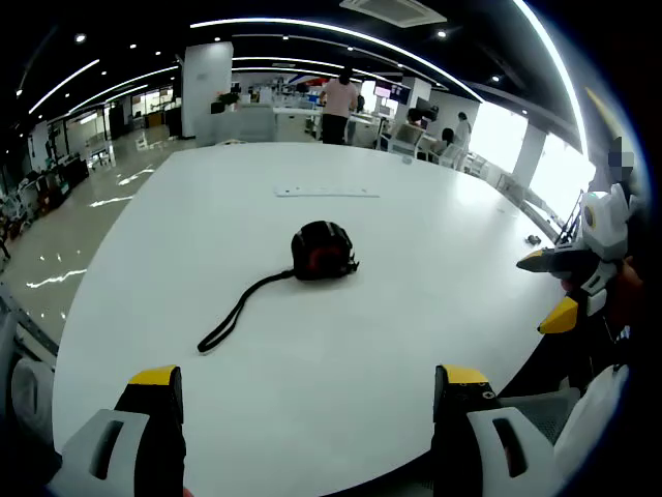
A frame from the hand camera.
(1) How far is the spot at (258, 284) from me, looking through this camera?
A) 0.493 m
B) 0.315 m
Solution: B
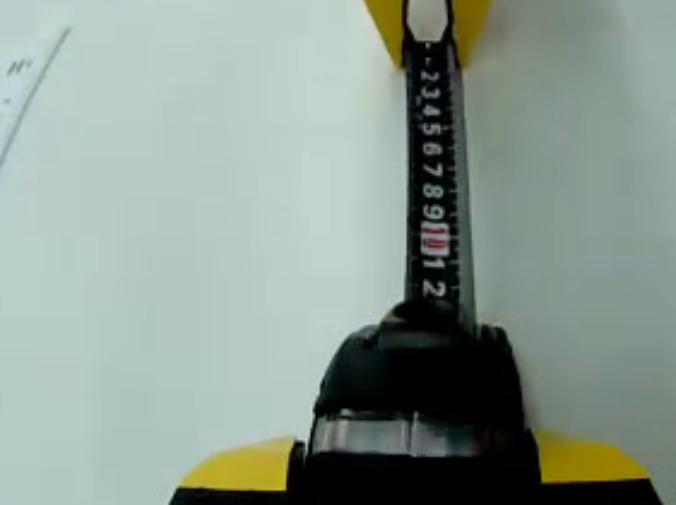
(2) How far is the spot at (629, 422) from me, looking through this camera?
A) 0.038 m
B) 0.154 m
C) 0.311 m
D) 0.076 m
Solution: B
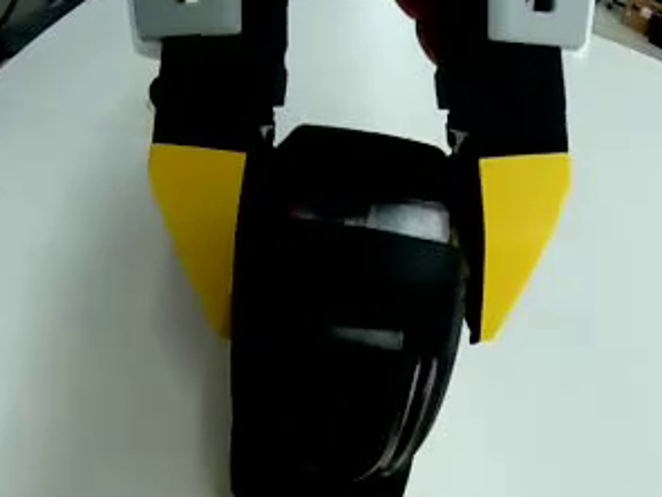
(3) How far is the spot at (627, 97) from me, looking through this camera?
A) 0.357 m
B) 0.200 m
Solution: A
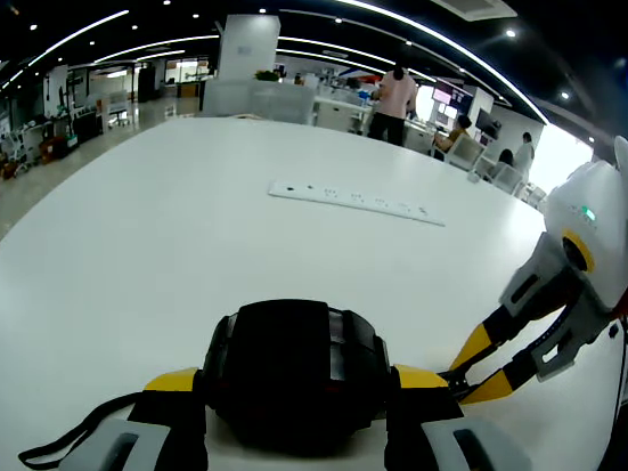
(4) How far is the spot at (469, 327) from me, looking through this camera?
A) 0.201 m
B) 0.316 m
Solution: A
